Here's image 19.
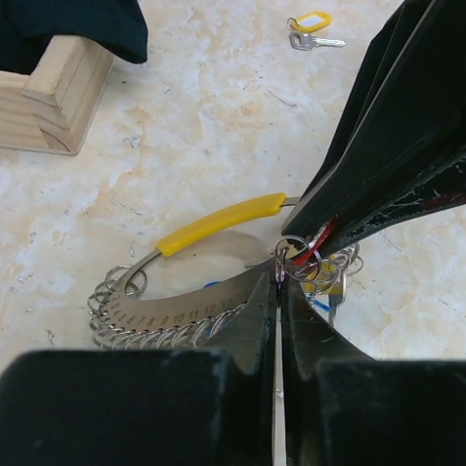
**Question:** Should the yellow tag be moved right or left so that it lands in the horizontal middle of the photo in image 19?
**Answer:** Left.

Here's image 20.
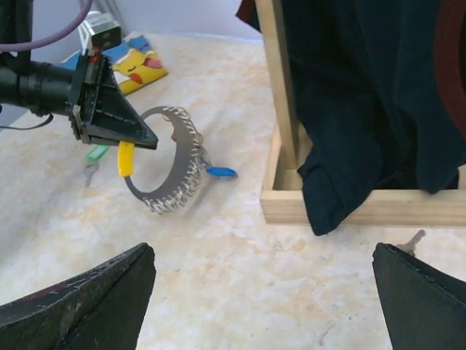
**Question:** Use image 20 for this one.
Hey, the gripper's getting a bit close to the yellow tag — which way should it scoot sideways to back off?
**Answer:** Right.

